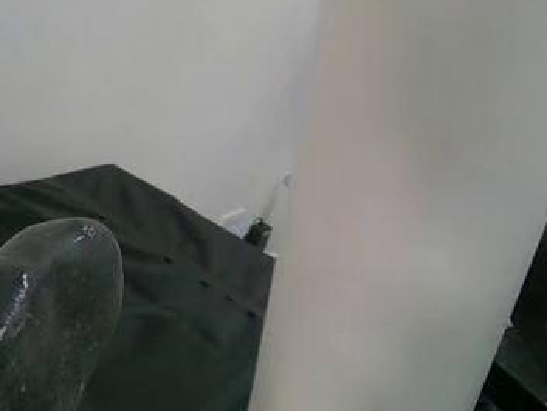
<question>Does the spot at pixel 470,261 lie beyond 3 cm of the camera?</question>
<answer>Yep</answer>
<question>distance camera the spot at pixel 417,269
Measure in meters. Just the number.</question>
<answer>0.067</answer>
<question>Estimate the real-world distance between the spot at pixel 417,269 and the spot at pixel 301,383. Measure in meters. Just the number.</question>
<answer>0.026</answer>
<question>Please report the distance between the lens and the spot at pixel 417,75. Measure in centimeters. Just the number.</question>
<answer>6.0</answer>
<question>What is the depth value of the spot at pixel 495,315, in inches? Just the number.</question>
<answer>2.8</answer>
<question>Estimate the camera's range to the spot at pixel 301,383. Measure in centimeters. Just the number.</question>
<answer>8.3</answer>
